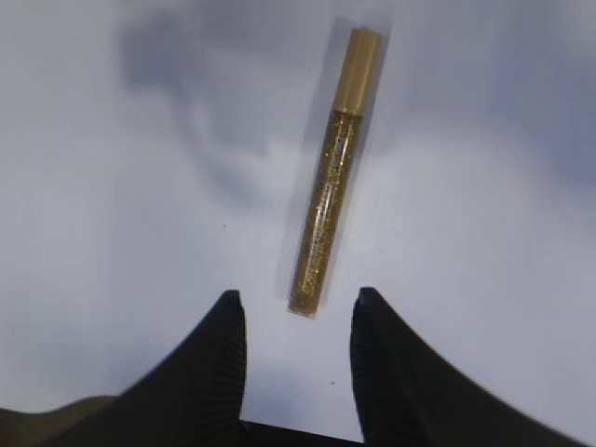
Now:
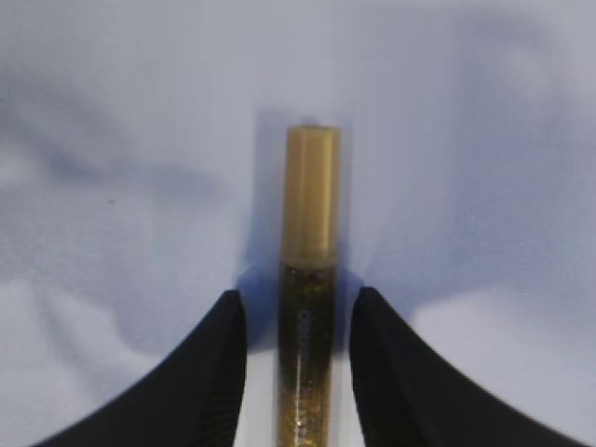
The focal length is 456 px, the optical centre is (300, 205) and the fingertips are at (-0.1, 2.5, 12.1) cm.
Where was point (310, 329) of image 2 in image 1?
[341, 149]
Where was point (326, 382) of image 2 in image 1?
[344, 185]
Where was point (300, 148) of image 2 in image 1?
[356, 44]
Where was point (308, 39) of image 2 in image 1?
out of view
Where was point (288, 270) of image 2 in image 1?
[335, 113]
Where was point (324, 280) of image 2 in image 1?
[354, 123]
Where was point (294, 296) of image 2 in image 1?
[335, 128]
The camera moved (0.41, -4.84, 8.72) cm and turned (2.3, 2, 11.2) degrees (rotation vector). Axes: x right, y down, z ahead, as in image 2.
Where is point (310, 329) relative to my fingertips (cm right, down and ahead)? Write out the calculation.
Same point in image 1: (341, 149)
Lens distortion: small
With the camera's turn undone = (341, 149) rotated by (-2.3, -2, -11.2) degrees = (315, 162)
Disparity in y = 162 - 329 = -167 px
Pixels from centre = 162 - 205 = -43 px
Depth = (focal length × move down - pixels from centre × move ahead) / disparity = (456 × (-4.84) - (-43) × 8.72) / (-167) = (-2207.04 - (-374.96)) / (-167) = -1832.08 / (-167) = 11.0 cm
Right of the camera = (x - centre x) × depth / focal length = (310 - 300) × 11.0 / 456 = 0.2 cm
Down from the camera = (y - centre y) × depth / focal length = (329 - 205) × 11.0 / 456 = 3.0 cm
Offset = (right, down, depth) - fingertips = (0.2, 3.0, 11.0) - (-0.1, 2.5, 12.1) = (0.3, 0.5, -1.1) cm
Between the fingers? yes
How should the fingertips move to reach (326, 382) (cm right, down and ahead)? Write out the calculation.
Same point in image 1: (344, 185)
Lens distortion: small
With the camera's turn undone = (344, 185) rotated by (-2.3, -2, -11.2) degrees = (325, 197)
Disparity in y = 197 - 382 = -185 px
Pixels from centre = 197 - 205 = -8 px
Depth = (focal length × move down - pixels from centre × move ahead) / disparity = (456 × (-4.84) - (-8) × 8.72) / (-185) = (-2207.04 - (-69.76)) / (-185) = -2137.28 / (-185) = 11.6 cm
Right of the camera = (x - centre x) × depth / focal length = (326 - 300) × 11.6 / 456 = 0.7 cm
Down from the camera = (y - centre y) × depth / focal length = (382 - 205) × 11.6 / 456 = 4.5 cm
Offset = (right, down, depth) - fingertips = (0.7, 4.5, 11.6) - (-0.1, 2.5, 12.1) = (0.8, 2.0, -0.5) cm
Between the fingers? maybe
